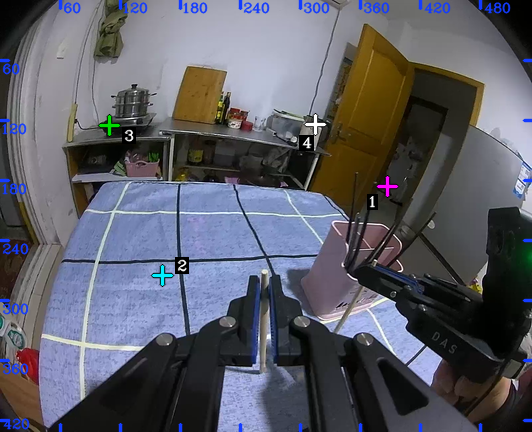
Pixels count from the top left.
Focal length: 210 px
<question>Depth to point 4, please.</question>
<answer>Roughly 124.5cm.</answer>
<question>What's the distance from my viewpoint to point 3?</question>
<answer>Roughly 81.1cm.</answer>
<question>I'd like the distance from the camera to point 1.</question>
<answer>Roughly 322.1cm.</answer>
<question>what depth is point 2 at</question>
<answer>Roughly 30.3cm.</answer>
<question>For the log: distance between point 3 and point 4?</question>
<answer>Roughly 131.8cm.</answer>
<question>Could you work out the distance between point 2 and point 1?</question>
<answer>Roughly 390.9cm.</answer>
